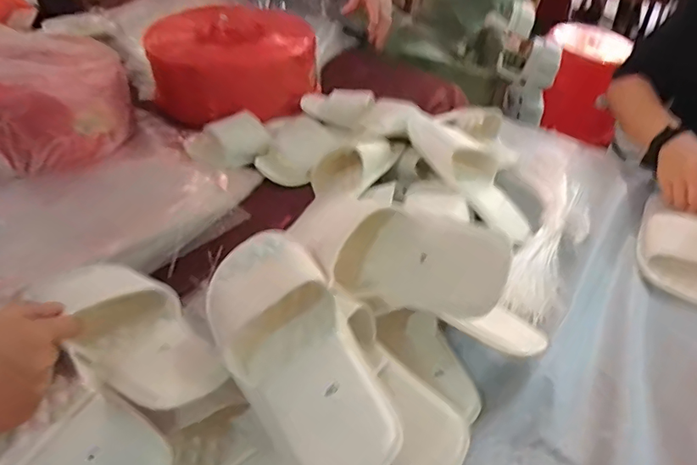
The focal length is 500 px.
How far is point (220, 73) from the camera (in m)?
0.868
